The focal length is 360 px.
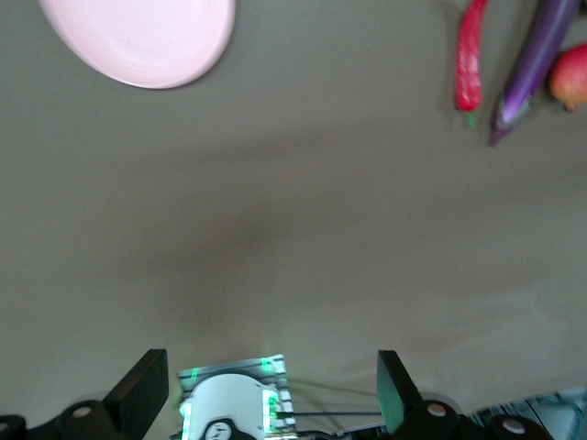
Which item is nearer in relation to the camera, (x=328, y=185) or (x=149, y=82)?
(x=149, y=82)

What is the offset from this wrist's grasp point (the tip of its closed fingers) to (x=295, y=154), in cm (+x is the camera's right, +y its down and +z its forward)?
(1.0, -16.1, 34.0)

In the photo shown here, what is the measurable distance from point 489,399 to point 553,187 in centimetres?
53.0

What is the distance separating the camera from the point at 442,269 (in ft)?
2.065

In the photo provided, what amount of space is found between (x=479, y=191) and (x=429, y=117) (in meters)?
0.156

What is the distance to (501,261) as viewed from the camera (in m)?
0.638

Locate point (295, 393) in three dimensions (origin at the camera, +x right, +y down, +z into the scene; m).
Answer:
(-0.001, 0.351, 0.732)

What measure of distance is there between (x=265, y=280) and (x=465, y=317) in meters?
0.403

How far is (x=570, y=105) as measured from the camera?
0.507 meters

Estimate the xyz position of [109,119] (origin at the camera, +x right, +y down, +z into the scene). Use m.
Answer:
(-0.240, -0.134, 0.454)

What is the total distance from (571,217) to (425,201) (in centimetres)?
28.3

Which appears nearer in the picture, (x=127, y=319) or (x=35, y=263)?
(x=35, y=263)

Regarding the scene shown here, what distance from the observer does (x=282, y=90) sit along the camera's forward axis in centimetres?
46.4

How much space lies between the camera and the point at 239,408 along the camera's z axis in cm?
62.2

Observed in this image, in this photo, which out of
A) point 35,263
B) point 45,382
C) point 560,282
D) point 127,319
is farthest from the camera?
point 560,282

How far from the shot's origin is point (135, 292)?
1.889 ft

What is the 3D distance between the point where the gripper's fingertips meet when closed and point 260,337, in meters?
0.510

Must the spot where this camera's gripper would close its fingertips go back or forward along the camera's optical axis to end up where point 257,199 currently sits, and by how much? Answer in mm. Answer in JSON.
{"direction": "forward", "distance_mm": 363}

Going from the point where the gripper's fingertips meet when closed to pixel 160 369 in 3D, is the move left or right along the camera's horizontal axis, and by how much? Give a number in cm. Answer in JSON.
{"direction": "left", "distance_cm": 4.5}

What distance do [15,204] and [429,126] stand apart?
593 mm

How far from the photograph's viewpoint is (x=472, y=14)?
0.435m

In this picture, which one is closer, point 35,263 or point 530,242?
point 35,263

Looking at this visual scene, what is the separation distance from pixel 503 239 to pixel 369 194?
0.269 m

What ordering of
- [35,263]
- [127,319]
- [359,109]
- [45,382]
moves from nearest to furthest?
[359,109] → [35,263] → [127,319] → [45,382]

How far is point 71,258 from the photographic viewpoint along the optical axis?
53.5cm

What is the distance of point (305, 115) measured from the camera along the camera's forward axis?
1.580 feet

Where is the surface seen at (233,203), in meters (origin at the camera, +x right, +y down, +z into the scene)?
(-0.093, -0.030, 0.527)
